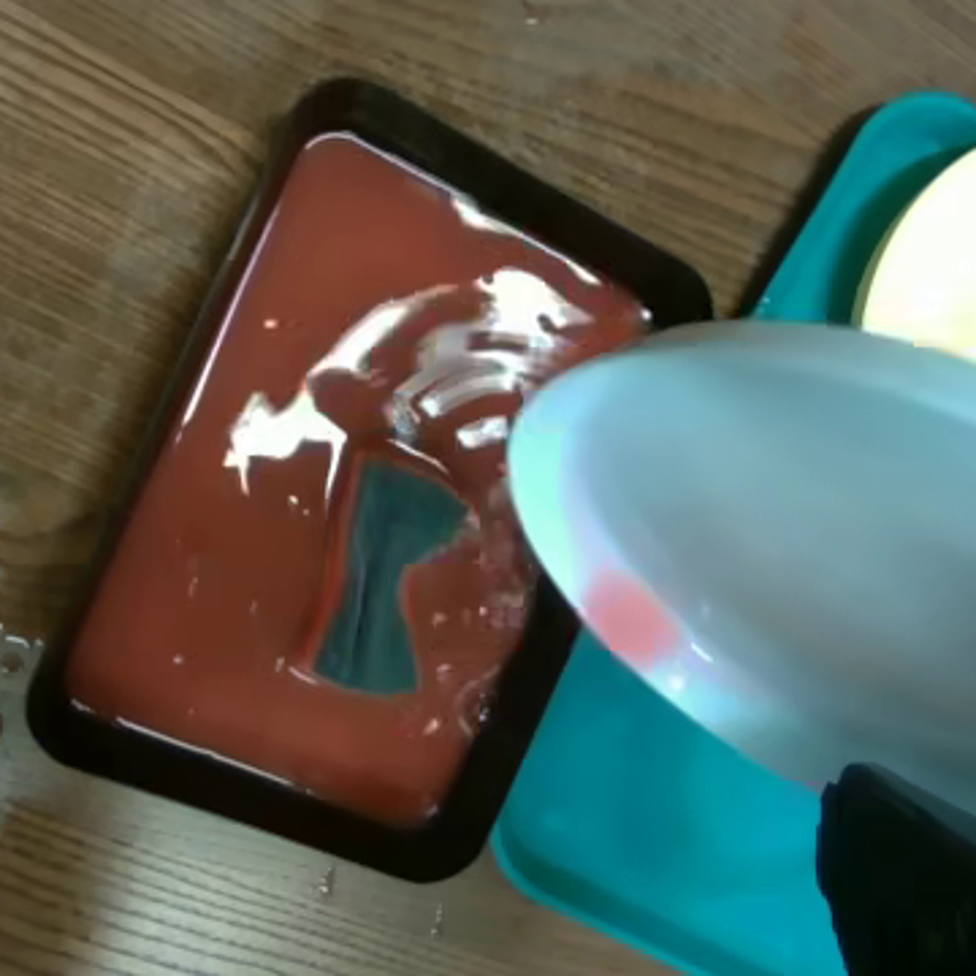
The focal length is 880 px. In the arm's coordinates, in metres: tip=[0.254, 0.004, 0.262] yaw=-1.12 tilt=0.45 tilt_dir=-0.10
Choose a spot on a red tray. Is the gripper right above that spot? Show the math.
Red tray: at (229, 567)
Spot straight below the gripper: (234, 525)
Error right in the picture ~ -0.002 m
Error up in the picture ~ -0.018 m
Picture right, in the arm's axes = (cos(yaw), sin(yaw)) = (cos(-1.12), sin(-1.12)) = (0.436, -0.900)
Picture up, in the arm's axes = (-sin(yaw), cos(yaw)) = (0.900, 0.436)
Move = error right * picture right + error up * picture up = -0.002 * (0.436, -0.900) + (-0.018) * (0.900, 0.436) = (-0.017, -0.006) m
Goal = tip + move = (0.254, 0.004) + (-0.017, -0.006) = (0.237, -0.002) m
Length of the move = sqrt((-0.017)**2 + (-0.006)**2) = 0.018 m
Lined up (within 0.02 m)? 0.018 < 0.02, so yes
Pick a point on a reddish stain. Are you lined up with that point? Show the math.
Reddish stain: at (627, 611)
Spot straight below the gripper: (234, 525)
Error right in the picture ~ 0.107 m
Error up in the picture ~ -0.014 m
Picture right, in the arm's axes = (cos(yaw), sin(yaw)) = (cos(-1.12), sin(-1.12)) = (0.436, -0.900)
Picture up, in the arm's axes = (-sin(yaw), cos(yaw)) = (0.900, 0.436)
Move = error right * picture right + error up * picture up = 0.107 * (0.436, -0.900) + (-0.014) * (0.900, 0.436) = (0.034, -0.102) m
Goal = tip + move = (0.254, 0.004) + (0.034, -0.102) = (0.288, -0.098) m
Length of the move = sqrt(0.034**2 + (-0.102)**2) = 0.108 m
Lined up (within 0.02 m)? 0.108 >= 0.02, so no
